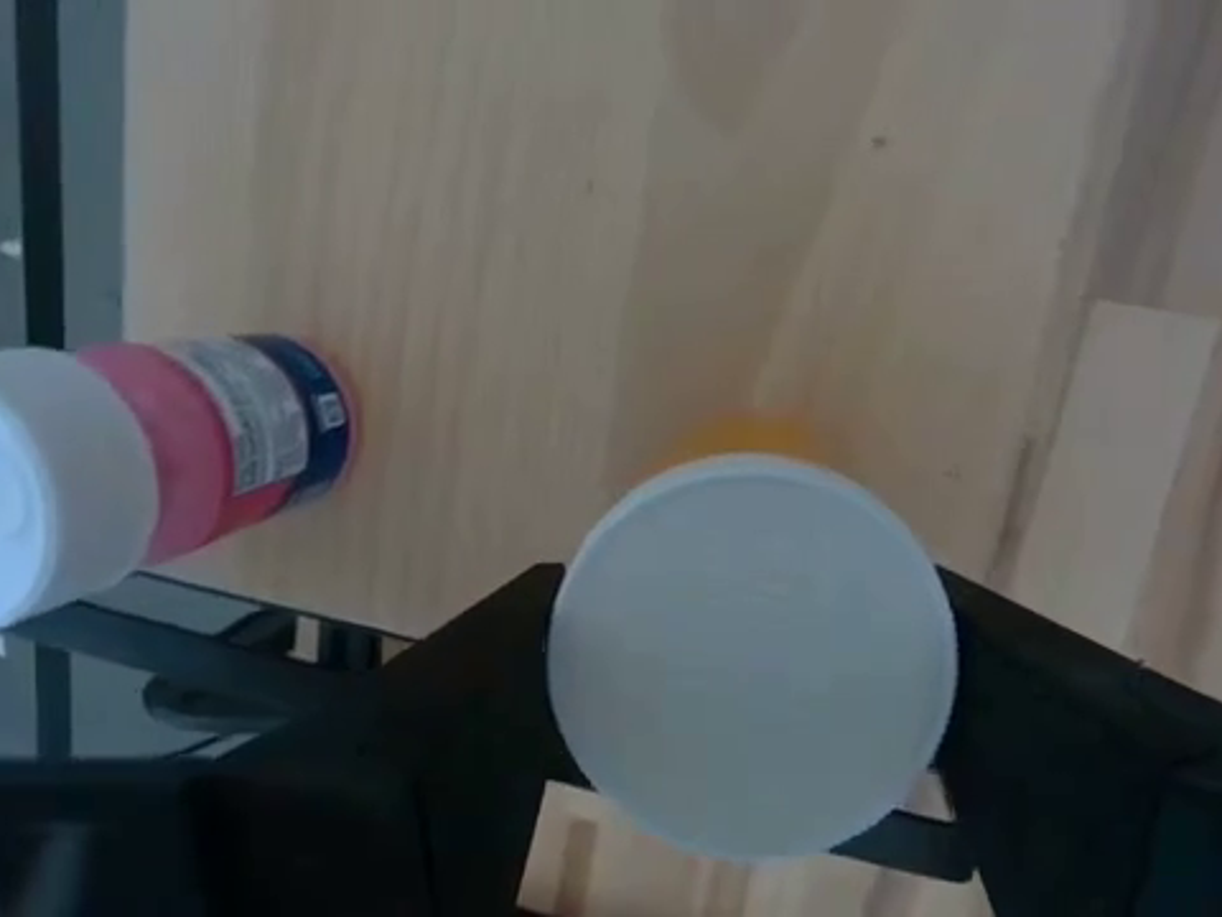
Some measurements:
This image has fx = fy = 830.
### If a line-scan sensor read this frame column by column starting from the left edge, which would it capture first, the white cap seen at (749, 648) or the pinkish bottle seen at (110, 472)?
the pinkish bottle

### If a reach ended at the pinkish bottle seen at (110, 472) instead of the white cap seen at (749, 648), which way must the arm go to fix it, right or left?
right

